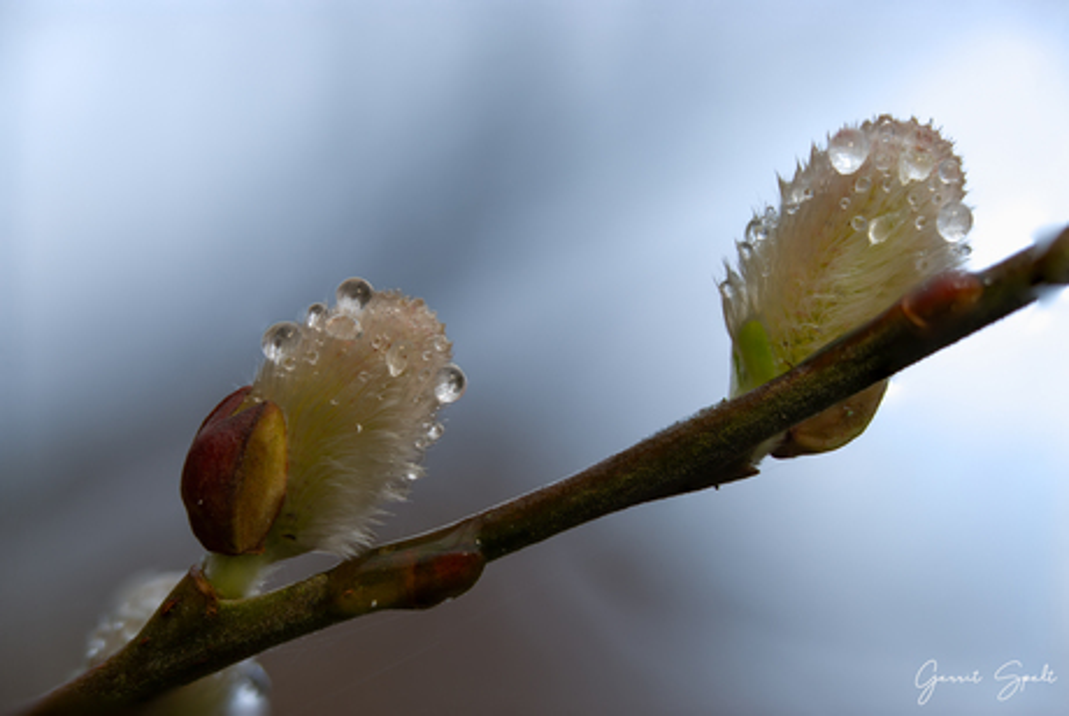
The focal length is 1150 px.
Compute the depth of the green stem at pixel column 235, row 575 in camera coordinates. Tell me briefly.
Answer: Close to 2.2 in.
Not the pixel distance, the real one: how far is the reddish bud husk at pixel column 235, row 475 from the green stem at pixel column 235, row 575? Tell me briefly.
Answer: About 0.2 in, straight-line.
Width across the white fuzzy catkin at pixel column 354, row 412, please. Tell me briefly.
Answer: Something like 0.4 in.
